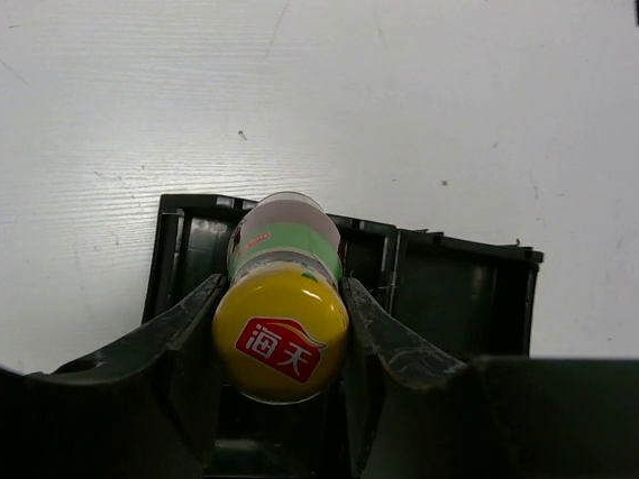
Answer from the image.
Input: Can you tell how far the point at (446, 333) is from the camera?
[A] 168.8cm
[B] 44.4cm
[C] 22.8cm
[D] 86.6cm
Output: [B]
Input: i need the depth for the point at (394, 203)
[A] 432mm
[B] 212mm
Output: [A]
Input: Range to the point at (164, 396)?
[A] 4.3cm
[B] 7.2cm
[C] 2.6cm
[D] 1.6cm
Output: [B]
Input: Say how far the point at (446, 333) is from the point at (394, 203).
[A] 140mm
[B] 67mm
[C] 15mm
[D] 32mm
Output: [A]
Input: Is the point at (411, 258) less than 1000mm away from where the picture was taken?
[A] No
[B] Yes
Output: [B]
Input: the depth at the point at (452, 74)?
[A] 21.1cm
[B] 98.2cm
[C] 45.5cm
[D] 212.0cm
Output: [C]
